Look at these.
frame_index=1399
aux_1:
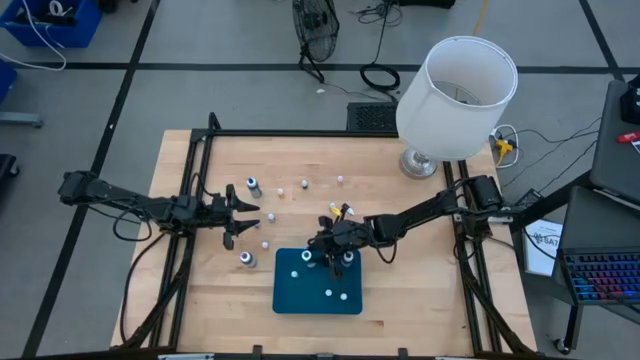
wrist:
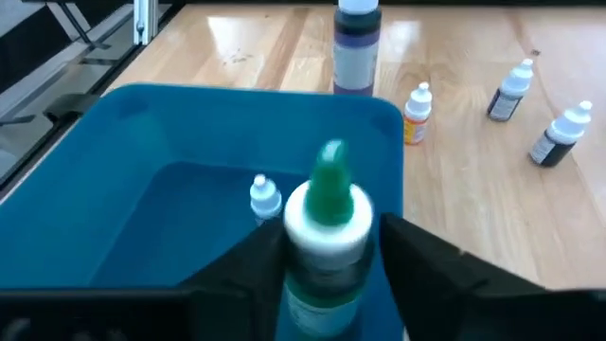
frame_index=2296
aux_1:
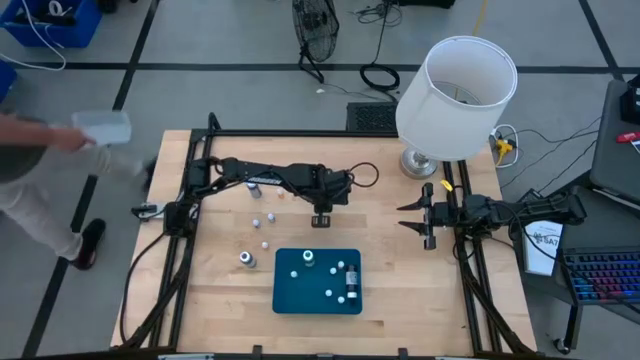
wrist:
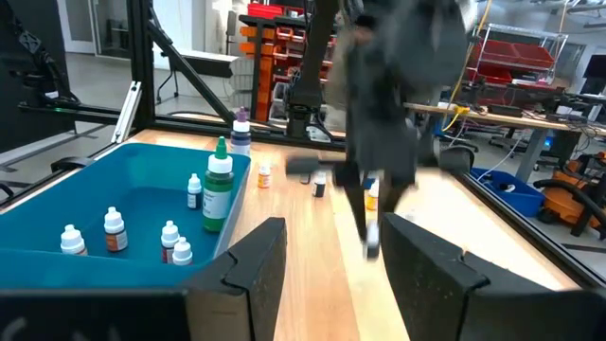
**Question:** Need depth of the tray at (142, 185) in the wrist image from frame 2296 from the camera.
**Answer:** ~45.7cm

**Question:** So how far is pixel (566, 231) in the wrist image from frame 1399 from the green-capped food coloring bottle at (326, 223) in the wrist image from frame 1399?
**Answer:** ~18.2cm

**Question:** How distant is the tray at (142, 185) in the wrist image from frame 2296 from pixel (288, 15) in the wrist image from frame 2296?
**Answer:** ~229.1cm

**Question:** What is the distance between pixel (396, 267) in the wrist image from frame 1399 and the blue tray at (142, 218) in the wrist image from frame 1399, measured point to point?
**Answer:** ~18.4cm

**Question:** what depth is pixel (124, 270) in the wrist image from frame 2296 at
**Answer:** ~23.2cm

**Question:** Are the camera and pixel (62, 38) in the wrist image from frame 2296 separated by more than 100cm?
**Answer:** Yes

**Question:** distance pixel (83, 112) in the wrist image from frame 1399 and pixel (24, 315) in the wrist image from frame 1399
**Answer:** ~31.2cm

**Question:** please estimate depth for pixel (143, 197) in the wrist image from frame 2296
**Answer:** ~42.9cm

